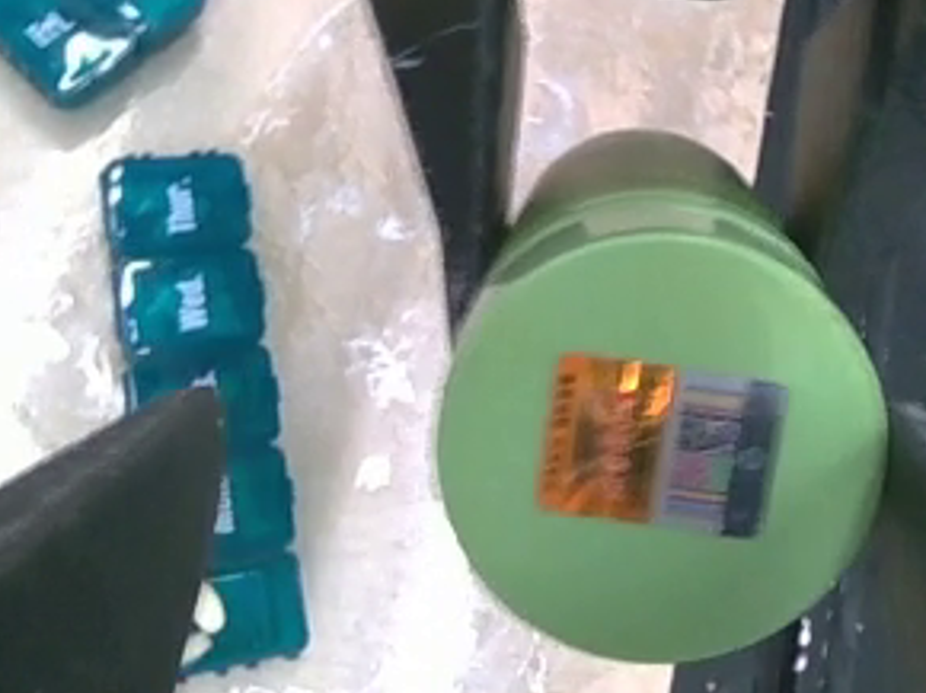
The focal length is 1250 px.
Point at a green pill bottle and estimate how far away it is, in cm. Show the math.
Pixel: (665, 419)
Edges: (467, 556), (815, 280)
Size in the image = sqrt((815 - 467)**2 + (556 - 280)**2) = 444 px
Actual size ~ 4.9 cm
Distance = focal length * actual size / size in the image = 1250 * 4.9 / 444 = 13.8 cm
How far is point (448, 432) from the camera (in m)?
0.136
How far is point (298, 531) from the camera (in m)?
0.358
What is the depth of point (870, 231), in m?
0.189
